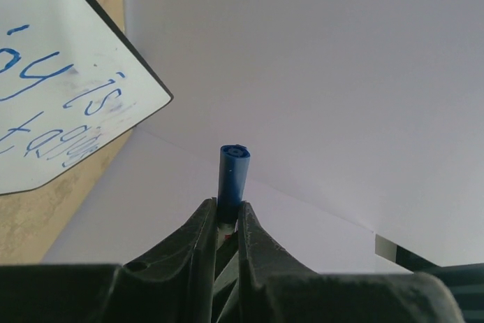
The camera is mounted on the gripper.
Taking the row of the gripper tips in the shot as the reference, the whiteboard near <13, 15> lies above it.
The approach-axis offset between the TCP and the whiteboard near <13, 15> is 10 cm.
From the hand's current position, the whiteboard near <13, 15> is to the left.
